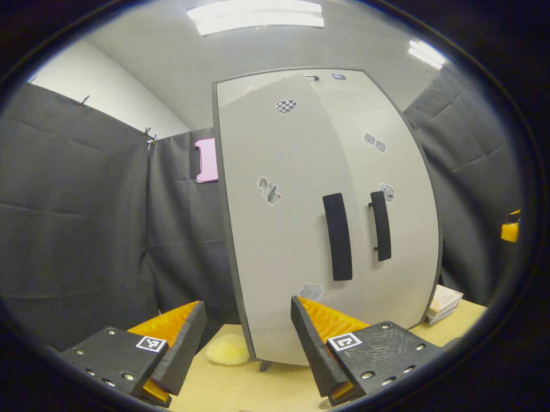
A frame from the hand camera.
proximity winner the black handle at (x=337, y=236) vs the light grey cabinet at (x=281, y=240): the black handle
proximity winner the spot at (x=370, y=155) vs the spot at (x=234, y=131): the spot at (x=370, y=155)
proximity winner the spot at (x=142, y=270) vs the spot at (x=318, y=254): the spot at (x=318, y=254)
